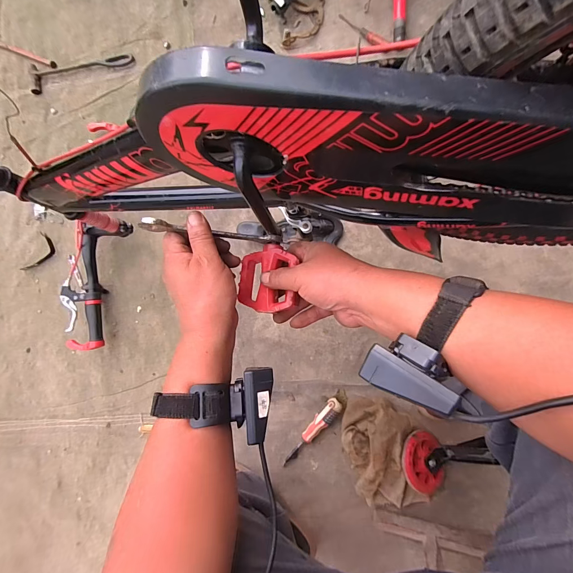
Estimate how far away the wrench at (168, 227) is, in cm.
35.2
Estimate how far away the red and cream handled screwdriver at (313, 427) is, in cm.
70.5
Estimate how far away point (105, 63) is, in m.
0.831
